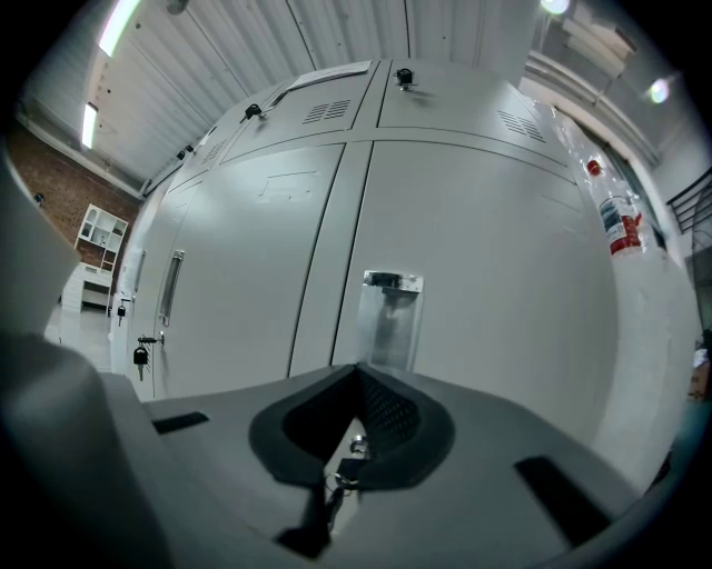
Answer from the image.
Q: Less than 5 cm from the camera: is that where point (x=280, y=356) is? True or false?
A: false
Q: I want to know how far point (x=361, y=298) is from the camera.
A: ~11.5 cm
Q: So how much further back is point (x=324, y=159) than point (x=334, y=243), then?
A: ~2.7 cm
Q: I'd like the distance from the camera to point (x=240, y=308).
A: ~13.2 cm
Q: Relative to the camera, is point (x=478, y=200) farther off than point (x=336, y=156)? True or false?
A: false
Q: Please determine how far apart point (x=361, y=298) and point (x=240, y=308) are.
A: ~10.8 cm
